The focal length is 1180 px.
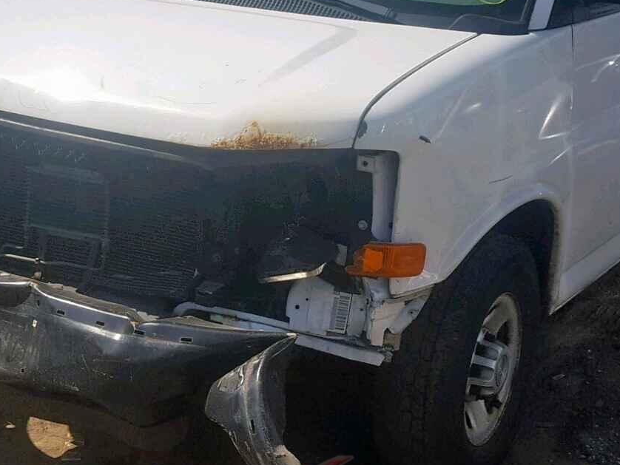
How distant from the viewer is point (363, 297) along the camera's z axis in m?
3.01

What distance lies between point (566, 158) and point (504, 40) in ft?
1.80

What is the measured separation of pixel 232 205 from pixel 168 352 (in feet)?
1.36

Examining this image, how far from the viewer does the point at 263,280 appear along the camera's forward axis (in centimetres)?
301

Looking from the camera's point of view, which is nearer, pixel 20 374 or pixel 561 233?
pixel 20 374

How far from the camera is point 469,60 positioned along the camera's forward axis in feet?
10.6

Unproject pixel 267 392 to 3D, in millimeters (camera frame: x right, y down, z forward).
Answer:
(-102, 381, 2851)

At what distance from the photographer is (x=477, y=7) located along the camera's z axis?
140 inches

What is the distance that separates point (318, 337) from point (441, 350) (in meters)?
0.42

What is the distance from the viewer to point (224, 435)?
4017 mm

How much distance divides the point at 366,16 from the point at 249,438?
136 centimetres

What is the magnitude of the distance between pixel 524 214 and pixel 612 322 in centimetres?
197

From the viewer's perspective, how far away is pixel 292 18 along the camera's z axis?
3.51 metres

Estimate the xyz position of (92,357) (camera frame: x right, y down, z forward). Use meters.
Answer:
(-0.54, 0.31, 2.96)

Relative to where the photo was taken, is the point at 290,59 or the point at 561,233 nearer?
the point at 290,59

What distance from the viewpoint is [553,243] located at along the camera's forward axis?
3904 mm

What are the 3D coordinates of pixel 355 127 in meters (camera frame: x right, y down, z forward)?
(0.11, -0.26, 2.89)

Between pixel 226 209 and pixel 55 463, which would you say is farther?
pixel 55 463

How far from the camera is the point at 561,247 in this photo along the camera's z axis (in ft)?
12.9

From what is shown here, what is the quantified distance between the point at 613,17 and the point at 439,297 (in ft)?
4.50

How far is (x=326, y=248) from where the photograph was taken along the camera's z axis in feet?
9.83
